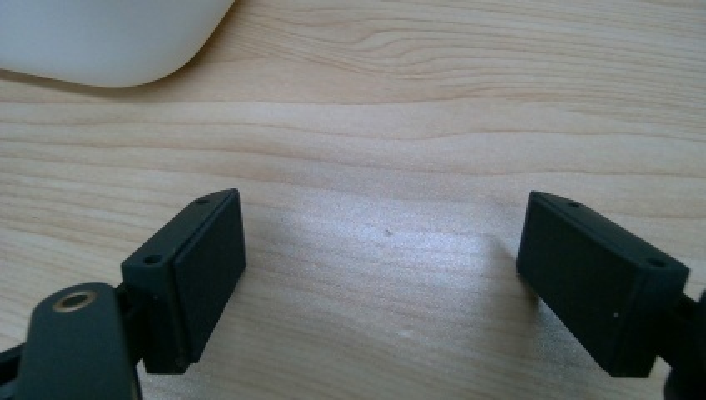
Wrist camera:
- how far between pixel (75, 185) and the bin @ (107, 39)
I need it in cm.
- 4.6 cm
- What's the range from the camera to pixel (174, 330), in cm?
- 6.2 cm
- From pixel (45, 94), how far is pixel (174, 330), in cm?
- 12.2 cm
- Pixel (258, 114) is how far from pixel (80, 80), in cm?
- 5.7 cm
